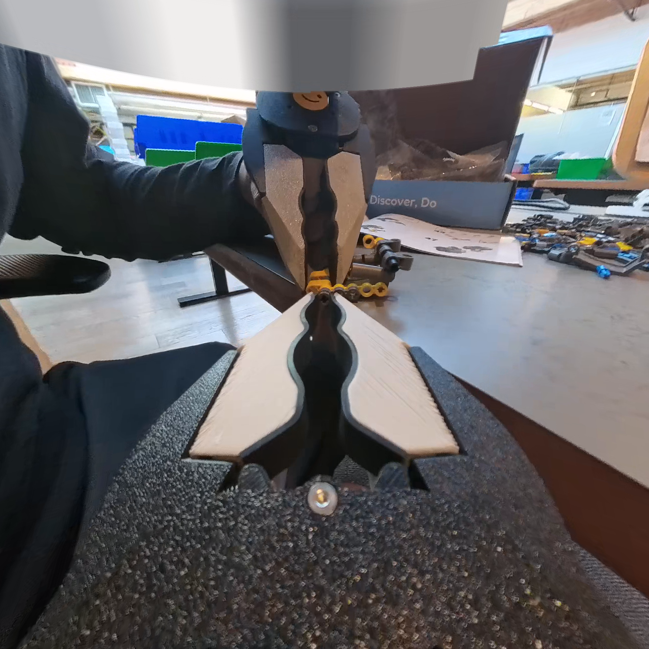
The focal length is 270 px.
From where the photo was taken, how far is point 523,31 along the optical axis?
28.6 centimetres

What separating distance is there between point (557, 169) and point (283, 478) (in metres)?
2.524

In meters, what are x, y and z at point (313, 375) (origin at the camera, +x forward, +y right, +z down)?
(0.133, -0.006, 0.025)

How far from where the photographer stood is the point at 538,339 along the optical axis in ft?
0.404

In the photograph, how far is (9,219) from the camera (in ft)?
0.566

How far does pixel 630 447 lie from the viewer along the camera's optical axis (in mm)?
75

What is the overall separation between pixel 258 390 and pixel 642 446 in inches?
4.22

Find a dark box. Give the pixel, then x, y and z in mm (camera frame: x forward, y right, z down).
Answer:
(439, 207), at (365, 154, -156)

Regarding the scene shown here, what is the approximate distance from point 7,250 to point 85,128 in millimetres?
790

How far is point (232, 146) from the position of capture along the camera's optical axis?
0.410 meters

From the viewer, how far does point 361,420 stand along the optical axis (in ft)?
0.234

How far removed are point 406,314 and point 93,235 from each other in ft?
1.066

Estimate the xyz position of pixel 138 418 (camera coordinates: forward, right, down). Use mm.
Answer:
(177, -121, 61)

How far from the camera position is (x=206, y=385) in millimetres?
81

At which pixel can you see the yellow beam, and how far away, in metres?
(367, 289), 0.158 metres

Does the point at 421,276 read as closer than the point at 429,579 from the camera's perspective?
No

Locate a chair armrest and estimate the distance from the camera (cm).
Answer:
[53, 273], 26.6 cm

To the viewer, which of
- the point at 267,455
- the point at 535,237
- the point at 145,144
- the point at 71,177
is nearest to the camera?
the point at 267,455

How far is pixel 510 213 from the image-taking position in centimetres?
49.3

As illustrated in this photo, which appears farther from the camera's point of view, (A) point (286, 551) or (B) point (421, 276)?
(B) point (421, 276)
